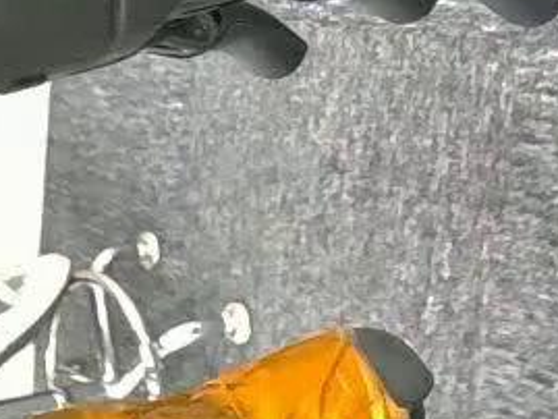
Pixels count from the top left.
### What's the distance to the spot at pixel (125, 144) from the camera position? Use cm.
129.8 cm

### What's the camera depth reading for the spot at pixel (494, 169)? Use cm.
80.9 cm

### Camera distance of the spot at pixel (276, 305)? Use cm.
104.5 cm

### Roughly how far is the spot at pixel (366, 187) from the spot at pixel (494, 169) in the actual scene? Use cm.
16.5 cm

